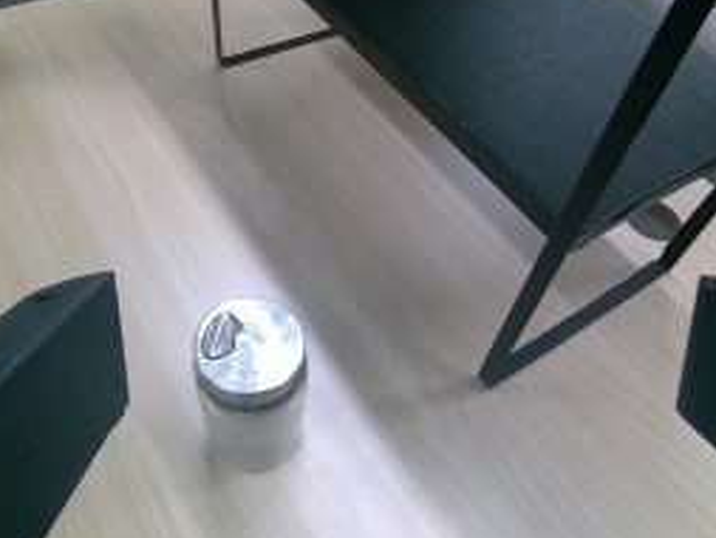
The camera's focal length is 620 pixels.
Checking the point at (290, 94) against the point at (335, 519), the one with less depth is the point at (335, 519).
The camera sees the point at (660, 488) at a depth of 432 millimetres.
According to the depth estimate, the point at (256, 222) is 534 millimetres from the camera.
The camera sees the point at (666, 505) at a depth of 425 millimetres.
